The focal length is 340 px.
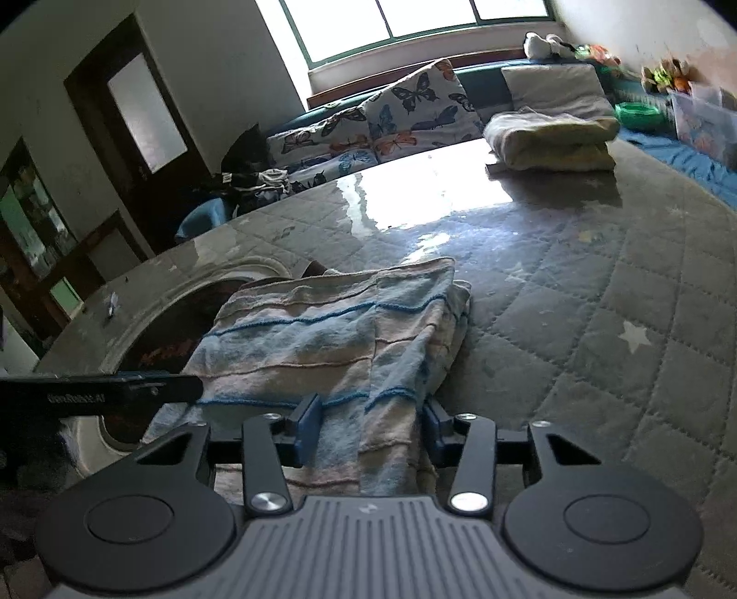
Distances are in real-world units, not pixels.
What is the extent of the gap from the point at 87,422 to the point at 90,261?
314.3 cm

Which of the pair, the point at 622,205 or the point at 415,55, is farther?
the point at 415,55

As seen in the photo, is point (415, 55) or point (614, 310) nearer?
point (614, 310)

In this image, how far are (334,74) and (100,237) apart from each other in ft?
7.167

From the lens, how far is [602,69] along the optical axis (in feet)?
4.043

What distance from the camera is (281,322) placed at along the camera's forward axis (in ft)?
0.733

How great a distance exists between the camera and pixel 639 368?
13.8 centimetres

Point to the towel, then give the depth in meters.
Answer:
(332, 341), 0.185 meters

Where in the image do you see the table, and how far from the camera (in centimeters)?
[599, 323], 16.8 centimeters

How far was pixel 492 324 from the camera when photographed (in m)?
0.200

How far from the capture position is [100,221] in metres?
2.150

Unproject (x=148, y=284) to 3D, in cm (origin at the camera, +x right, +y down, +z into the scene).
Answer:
(-38.7, -6.3, 51.6)

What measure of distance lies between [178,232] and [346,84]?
1.454 meters

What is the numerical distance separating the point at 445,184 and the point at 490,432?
0.353m

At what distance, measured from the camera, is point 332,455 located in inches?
4.98

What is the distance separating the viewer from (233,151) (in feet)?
5.813

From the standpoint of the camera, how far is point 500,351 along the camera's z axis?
183mm

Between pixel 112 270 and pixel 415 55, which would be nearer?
pixel 415 55

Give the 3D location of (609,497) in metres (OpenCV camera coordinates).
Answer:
(0.046, 0.034, 0.047)
